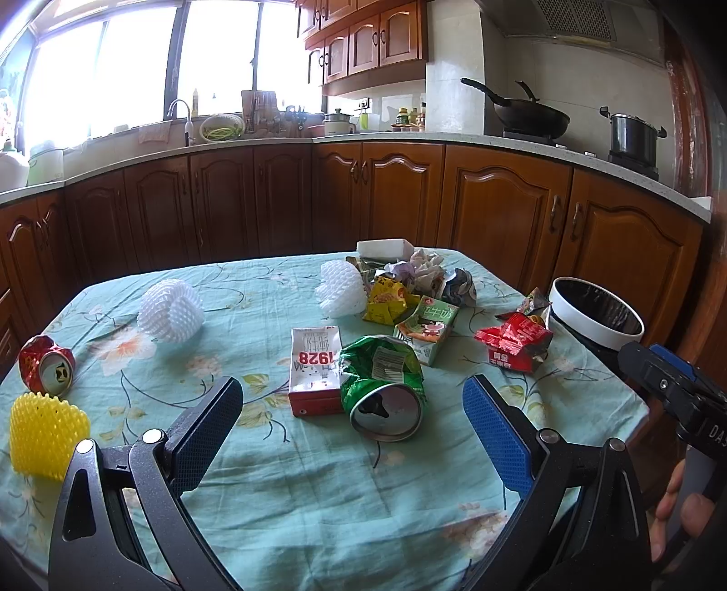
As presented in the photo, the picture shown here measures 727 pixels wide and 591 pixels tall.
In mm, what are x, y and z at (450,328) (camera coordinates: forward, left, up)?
(304, -114, -34)

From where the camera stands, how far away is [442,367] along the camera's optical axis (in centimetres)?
26.3

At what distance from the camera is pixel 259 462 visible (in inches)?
6.46

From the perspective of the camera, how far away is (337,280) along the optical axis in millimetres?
321

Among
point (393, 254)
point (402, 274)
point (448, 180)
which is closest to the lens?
point (402, 274)

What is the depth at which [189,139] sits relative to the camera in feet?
4.259

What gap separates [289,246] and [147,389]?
1486 mm

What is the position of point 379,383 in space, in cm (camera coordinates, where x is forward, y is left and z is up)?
(17.9, -1.9, -5.5)

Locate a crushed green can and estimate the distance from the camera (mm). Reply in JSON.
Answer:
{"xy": [384, 391], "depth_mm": 179}

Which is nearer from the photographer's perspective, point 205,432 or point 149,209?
point 205,432

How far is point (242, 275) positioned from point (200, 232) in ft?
3.499

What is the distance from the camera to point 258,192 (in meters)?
1.375

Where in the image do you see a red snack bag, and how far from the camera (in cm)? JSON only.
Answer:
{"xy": [516, 341], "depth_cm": 22.9}

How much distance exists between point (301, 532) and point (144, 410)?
171mm

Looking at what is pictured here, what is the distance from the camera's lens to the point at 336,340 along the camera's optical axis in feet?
0.825

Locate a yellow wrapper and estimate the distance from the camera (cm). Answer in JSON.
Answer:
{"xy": [386, 303], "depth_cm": 29.7}

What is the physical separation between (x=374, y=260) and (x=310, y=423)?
0.271 meters

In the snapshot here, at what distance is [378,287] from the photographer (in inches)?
12.57

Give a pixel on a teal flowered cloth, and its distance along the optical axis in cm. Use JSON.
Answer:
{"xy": [318, 491], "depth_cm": 14.9}

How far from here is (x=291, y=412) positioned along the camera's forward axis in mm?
209

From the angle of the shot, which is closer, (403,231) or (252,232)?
(403,231)

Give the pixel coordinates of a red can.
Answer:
(46, 368)
